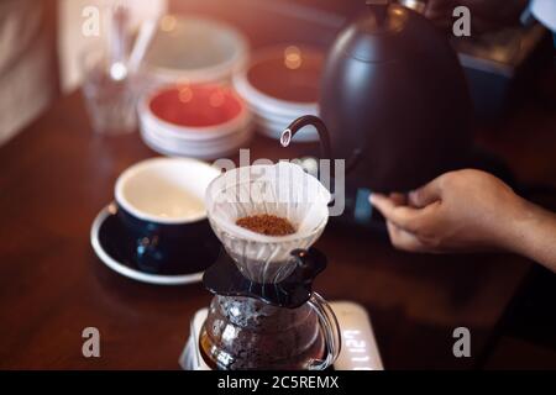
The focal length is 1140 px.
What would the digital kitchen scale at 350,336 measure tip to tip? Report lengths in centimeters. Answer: 17.4
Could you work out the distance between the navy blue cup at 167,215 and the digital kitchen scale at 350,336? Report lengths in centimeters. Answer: 24.1
